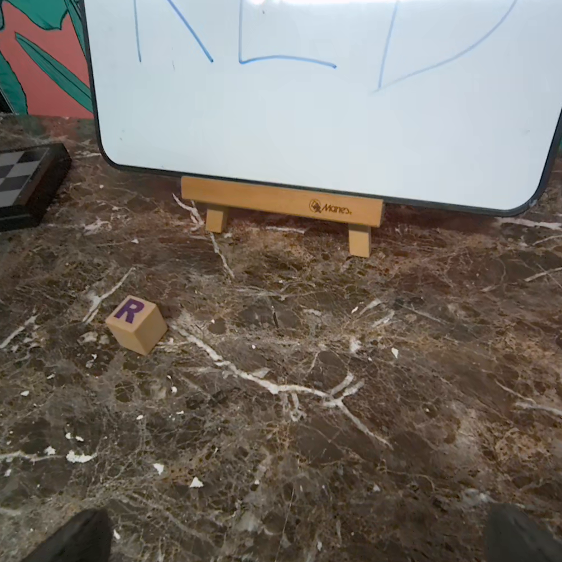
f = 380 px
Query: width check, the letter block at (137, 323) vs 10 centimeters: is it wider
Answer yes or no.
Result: No.
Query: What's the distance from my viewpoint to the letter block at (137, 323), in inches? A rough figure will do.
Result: 11 inches.
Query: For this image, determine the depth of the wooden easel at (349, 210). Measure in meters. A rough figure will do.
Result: 0.33 meters.
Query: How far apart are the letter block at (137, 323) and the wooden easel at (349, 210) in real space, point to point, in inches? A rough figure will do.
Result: 8 inches.
